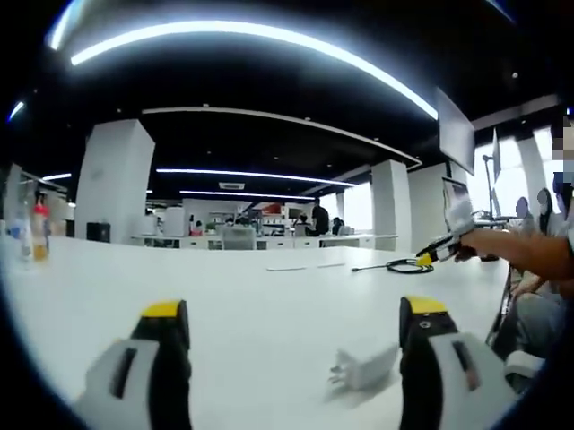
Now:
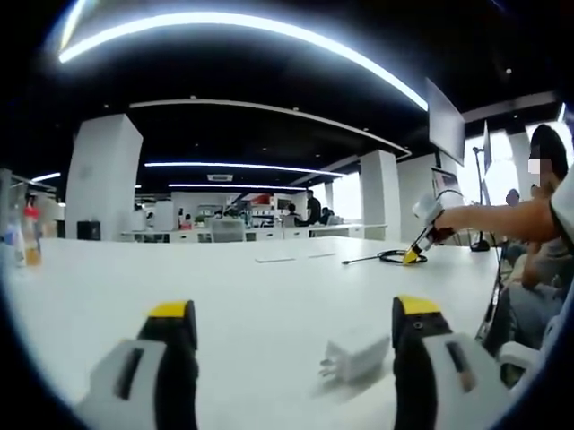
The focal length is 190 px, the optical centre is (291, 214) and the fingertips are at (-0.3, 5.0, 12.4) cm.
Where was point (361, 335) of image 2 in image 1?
[370, 343]
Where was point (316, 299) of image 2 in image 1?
[325, 308]
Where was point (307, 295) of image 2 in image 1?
[316, 304]
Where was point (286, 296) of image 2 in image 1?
[295, 304]
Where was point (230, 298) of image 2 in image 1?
[238, 305]
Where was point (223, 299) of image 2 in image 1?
[231, 305]
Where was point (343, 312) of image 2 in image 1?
[353, 321]
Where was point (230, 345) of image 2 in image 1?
[234, 350]
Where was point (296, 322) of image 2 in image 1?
[305, 331]
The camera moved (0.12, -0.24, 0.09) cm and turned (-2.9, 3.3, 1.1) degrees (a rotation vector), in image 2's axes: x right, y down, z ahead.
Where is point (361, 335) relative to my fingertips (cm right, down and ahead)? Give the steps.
Same point in image 1: (370, 343)
Lens distortion: too large to triangulate
Depth by eye ≈ 12.3 cm
Right of the camera ≈ 5.6 cm
Down from the camera ≈ 9.7 cm
From the fingertips = (right, down, depth) − fingertips = (5.6, 9.7, 12.3) − (-0.3, 5.0, 12.4) = (5.9, 4.7, -0.1) cm
Between the fingers? no
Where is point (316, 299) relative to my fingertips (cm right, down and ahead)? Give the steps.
Same point in image 1: (325, 308)
Lens distortion: small
Corrected for the turn = (325, 308) rotated by (2.9, -3.3, -1.1) degrees = (315, 295)
Parallax in y = 295 − 299 = -4 px, too small to triangulate
Depth by eye ≈ 29.5 cm
Right of the camera ≈ 4.2 cm
Down from the camera ≈ 14.3 cm
From the fingertips = (right, down, depth) − fingertips = (4.2, 14.3, 29.5) − (-0.3, 5.0, 12.4) = (4.5, 9.3, 17.1) cm
Between the fingers? no
